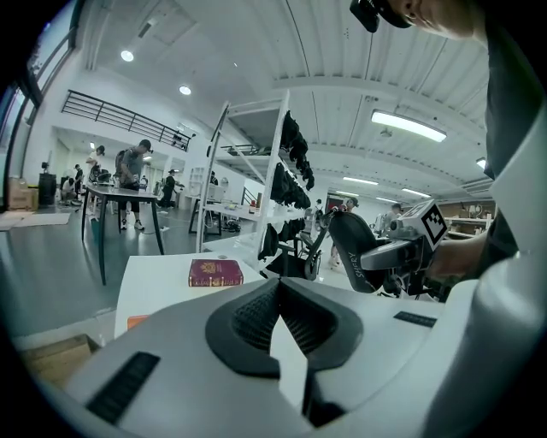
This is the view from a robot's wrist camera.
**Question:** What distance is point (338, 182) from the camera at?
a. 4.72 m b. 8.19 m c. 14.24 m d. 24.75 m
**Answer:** a. 4.72 m

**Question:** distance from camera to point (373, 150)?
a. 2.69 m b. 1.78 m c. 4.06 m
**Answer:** a. 2.69 m

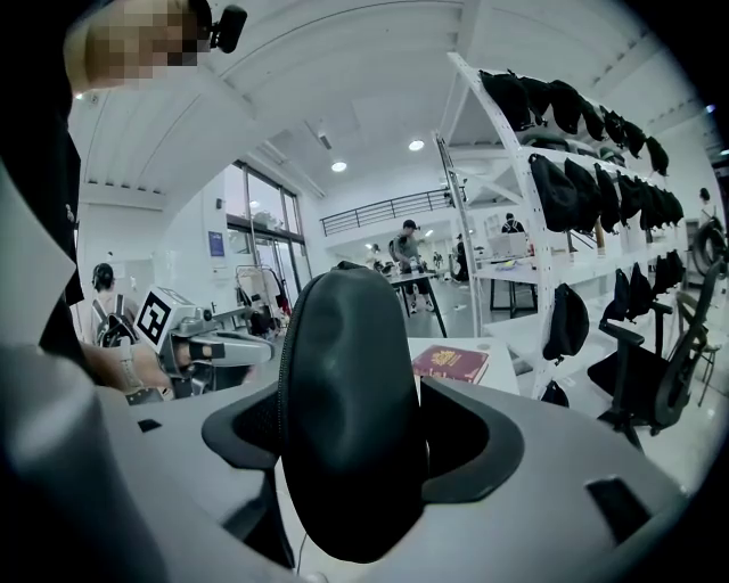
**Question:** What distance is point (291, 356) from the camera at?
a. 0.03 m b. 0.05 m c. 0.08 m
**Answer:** c. 0.08 m

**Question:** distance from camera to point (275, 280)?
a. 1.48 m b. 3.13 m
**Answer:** b. 3.13 m

